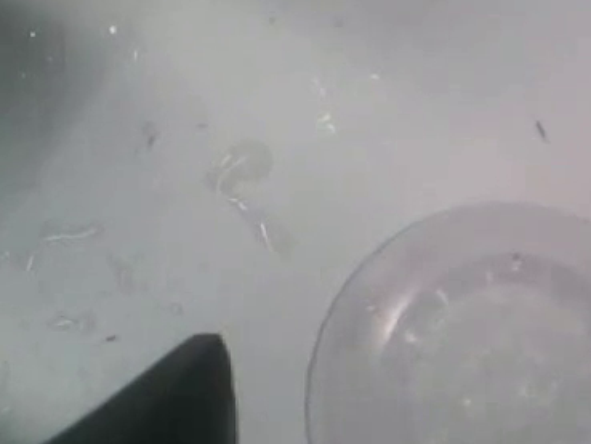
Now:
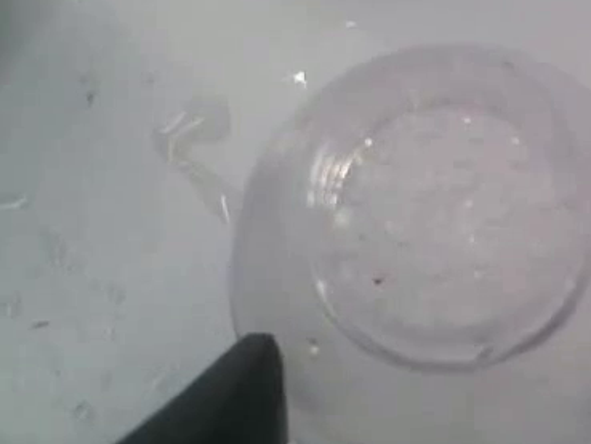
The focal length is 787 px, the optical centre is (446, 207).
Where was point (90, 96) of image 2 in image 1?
[149, 140]
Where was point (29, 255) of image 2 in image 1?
[100, 278]
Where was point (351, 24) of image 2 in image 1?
[373, 75]
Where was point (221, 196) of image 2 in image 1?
[264, 225]
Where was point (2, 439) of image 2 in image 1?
hidden
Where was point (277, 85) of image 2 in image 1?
[310, 129]
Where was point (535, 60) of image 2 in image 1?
[532, 104]
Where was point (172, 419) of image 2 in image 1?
on the gripper
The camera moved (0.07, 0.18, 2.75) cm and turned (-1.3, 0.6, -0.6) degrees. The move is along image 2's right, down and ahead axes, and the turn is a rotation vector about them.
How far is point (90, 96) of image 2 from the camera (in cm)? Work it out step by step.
Same point in image 1: (149, 140)
Lens distortion: small
Corrected for the turn = (149, 140) rotated by (1.3, -0.6, 0.6) degrees = (140, 118)
Parallax in x = 140 - 90 = 50 px
Pixels from centre = 140 - 446 = -306 px
Depth = (focal length * move right - pixels from centre * move ahead) / parallax = (787 * 0.07 - (-306) * 2.75) / 50 = (55.09 - (-841.5)) / 50 = 896.59 / 50 = 17.9 cm
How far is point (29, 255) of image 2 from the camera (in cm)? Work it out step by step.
Same point in image 1: (100, 278)
Lens distortion: small
Corrected for the turn = (100, 278) rotated by (1.3, -0.6, 0.6) degrees = (90, 257)
Parallax in x = 90 - 29 = 61 px
Pixels from centre = 90 - 446 = -356 px
Depth = (focal length * move right - pixels from centre * move ahead) / parallax = (787 * 0.07 - (-356) * 2.75) / 61 = (55.09 - (-979)) / 61 = 1034.09 / 61 = 17.0 cm
